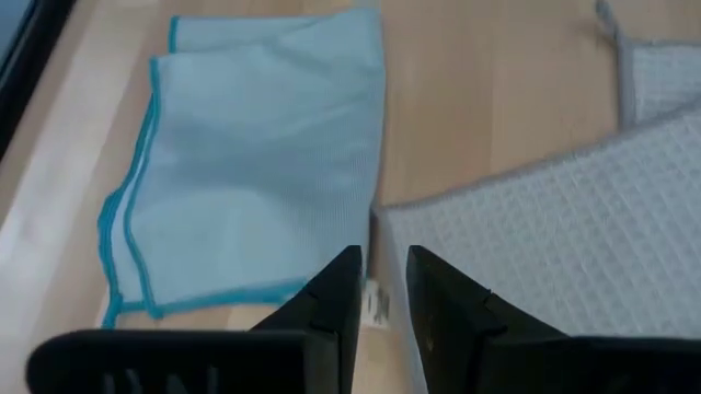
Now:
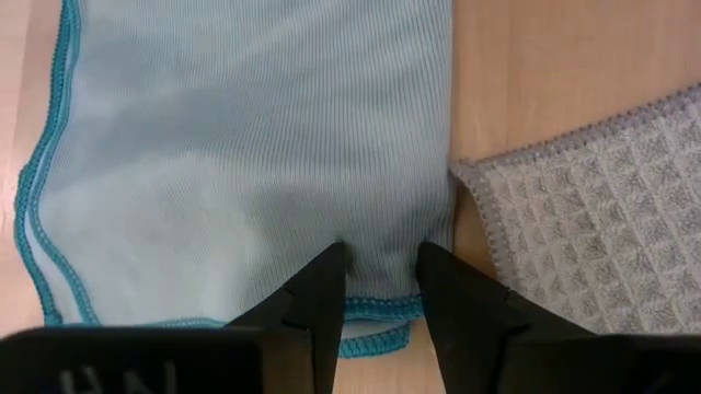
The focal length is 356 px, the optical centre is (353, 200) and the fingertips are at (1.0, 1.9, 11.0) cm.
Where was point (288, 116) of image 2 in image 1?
[290, 174]
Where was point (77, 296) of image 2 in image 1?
[141, 278]
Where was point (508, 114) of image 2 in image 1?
[405, 183]
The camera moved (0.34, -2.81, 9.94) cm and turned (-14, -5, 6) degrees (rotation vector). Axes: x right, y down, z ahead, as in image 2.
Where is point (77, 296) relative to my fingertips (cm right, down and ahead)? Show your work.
In image 1: (141, 278)
Lens distortion: small
With the camera's turn undone = (141, 278) rotated by (14, 5, -6) degrees = (191, 207)
Disparity in x = 191 - 77 = 114 px
Pixels from centre = 191 - 353 = -162 px
Depth = (focal length * move right - pixels from centre * move ahead) / disparity = (356 * 0.34 - (-162) * 9.94) / 114 = (121.04 - (-1610.28)) / 114 = 1731.32 / 114 = 15.2 cm
Right of the camera: about -12.0 cm
Down from the camera: about 4.1 cm
Offset = (right, down, depth) - fingertips = (-12.0, 4.1, 15.2) - (1.0, 1.9, 11.0) = (-13.0, 2.2, 4.2) cm
Between the fingers? no
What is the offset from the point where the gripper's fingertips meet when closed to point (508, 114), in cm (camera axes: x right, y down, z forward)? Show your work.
In image 1: (405, 183)
Lens distortion: small
With the camera's turn undone = (405, 183) rotated by (14, 5, -6) degrees = (433, 84)
Disparity in x = 433 - 508 = -75 px
Pixels from centre = 433 - 353 = 80 px
Depth = (focal length * move right - pixels from centre * move ahead) / disparity = (356 * 0.34 - 80 * 9.94) / (-75) = (121.04 - 795.2) / (-75) = -674.16 / (-75) = 9.0 cm
Right of the camera = (x - centre x) * depth / focal length = (508 - 353) * 9.0 / 356 = 3.9 cm
Down from the camera = (y - centre y) * depth / focal length = (114 - 200) * 9.0 / 356 = -2.2 cm
Offset = (right, down, depth) - fingertips = (3.9, -2.2, 9.0) - (1.0, 1.9, 11.0) = (2.9, -4.1, -2.0) cm
Between the fingers? no
